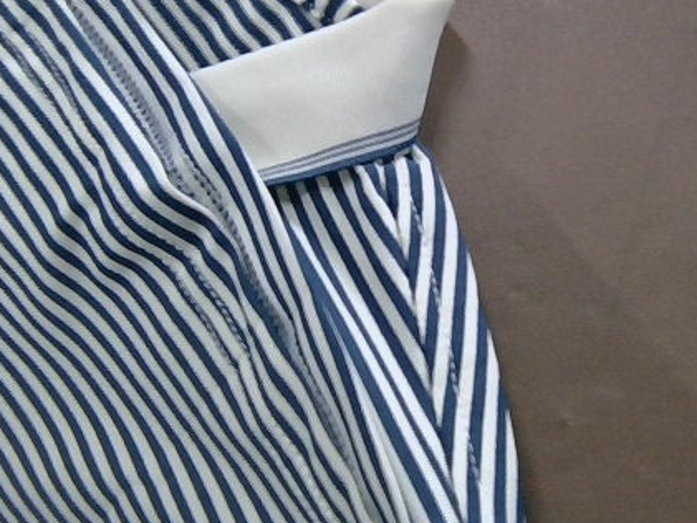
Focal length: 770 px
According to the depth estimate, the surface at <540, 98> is 21 cm from the camera.
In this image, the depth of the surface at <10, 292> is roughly 23 cm.
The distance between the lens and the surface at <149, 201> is 21 cm.
